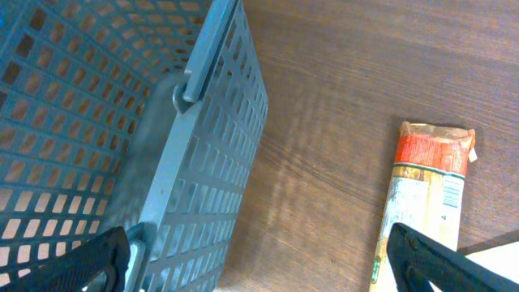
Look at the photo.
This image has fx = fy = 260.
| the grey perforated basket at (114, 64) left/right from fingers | Left by 22.3cm |
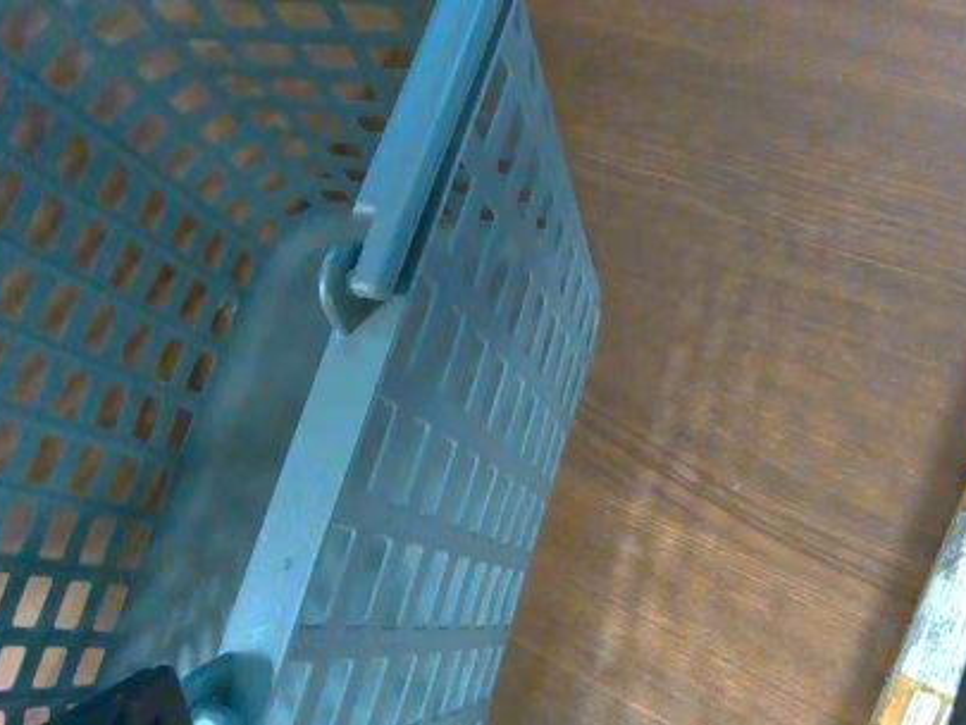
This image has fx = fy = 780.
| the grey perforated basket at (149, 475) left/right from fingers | Left by 25.0cm |
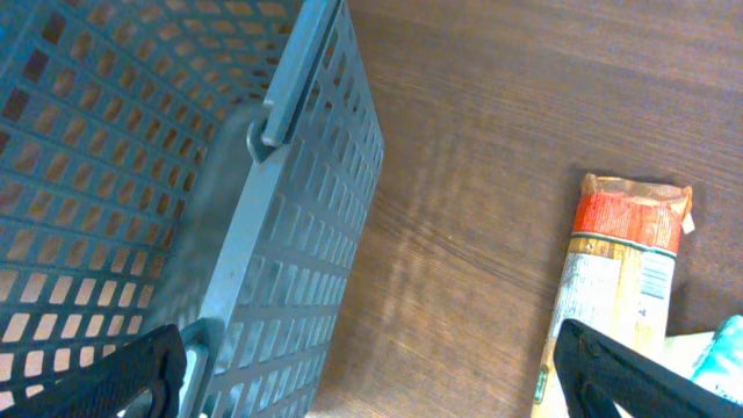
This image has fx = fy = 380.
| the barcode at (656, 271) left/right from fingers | Right by 25.0cm |
